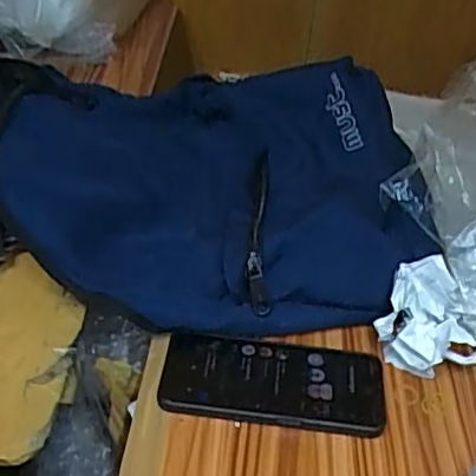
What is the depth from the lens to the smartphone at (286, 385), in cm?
54.4
